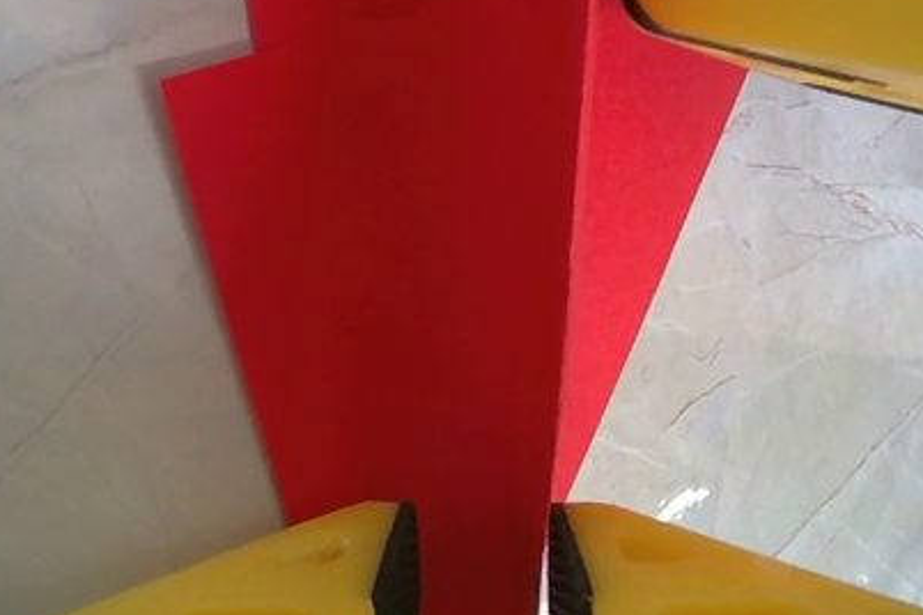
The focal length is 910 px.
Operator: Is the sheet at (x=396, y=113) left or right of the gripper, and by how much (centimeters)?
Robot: Left 0.8 cm.
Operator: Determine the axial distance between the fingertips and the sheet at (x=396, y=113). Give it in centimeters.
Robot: 1.0 cm.
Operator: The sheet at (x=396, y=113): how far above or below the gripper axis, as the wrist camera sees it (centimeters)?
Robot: Up 4.4 cm.
